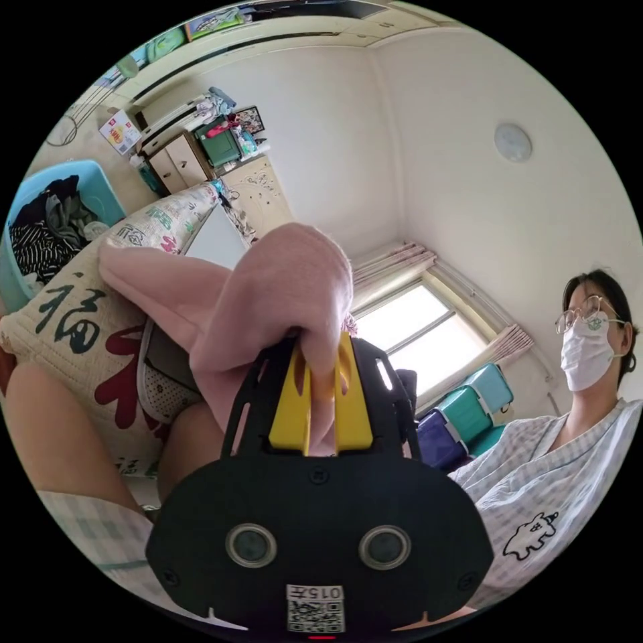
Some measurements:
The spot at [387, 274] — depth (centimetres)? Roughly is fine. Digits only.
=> 277
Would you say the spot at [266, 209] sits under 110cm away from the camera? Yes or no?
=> No.
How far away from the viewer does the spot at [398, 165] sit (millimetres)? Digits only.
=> 2156
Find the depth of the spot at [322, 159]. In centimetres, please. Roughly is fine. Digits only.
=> 190
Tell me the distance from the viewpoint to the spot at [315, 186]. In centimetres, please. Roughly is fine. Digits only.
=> 217
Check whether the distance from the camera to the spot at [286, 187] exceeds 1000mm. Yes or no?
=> Yes.
